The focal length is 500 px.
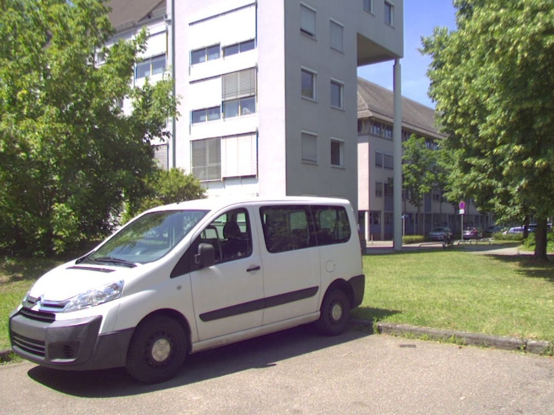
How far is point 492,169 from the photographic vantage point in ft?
57.1

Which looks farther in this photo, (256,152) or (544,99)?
(256,152)

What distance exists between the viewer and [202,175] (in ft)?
85.3

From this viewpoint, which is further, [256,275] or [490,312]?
[490,312]

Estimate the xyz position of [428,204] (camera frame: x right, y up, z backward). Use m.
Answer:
(18.70, 0.30, -62.86)

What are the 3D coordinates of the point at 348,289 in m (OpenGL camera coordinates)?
(1.03, -1.17, -7.29)

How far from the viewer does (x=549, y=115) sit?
10.2 m

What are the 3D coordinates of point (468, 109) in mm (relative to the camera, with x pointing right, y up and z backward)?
(4960, 2479, -13370)

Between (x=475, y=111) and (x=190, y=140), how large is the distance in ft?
53.9

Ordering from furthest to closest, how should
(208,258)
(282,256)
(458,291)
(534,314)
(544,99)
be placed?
(458,291) → (544,99) → (534,314) → (282,256) → (208,258)

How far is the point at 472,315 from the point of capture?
7.61 meters

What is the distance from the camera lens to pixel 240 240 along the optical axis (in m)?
5.87

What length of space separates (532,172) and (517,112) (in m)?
1.41

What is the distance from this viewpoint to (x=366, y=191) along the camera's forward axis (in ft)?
166

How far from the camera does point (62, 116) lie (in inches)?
481

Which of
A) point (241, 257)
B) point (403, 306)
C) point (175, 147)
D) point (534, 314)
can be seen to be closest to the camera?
point (241, 257)

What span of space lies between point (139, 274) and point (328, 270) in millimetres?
2952

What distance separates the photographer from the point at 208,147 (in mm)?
25968

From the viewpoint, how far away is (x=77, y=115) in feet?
39.5

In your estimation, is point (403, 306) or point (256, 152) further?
point (256, 152)

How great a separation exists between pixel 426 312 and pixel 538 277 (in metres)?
7.54

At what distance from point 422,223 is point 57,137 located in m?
54.6

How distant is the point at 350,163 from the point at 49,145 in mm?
19425
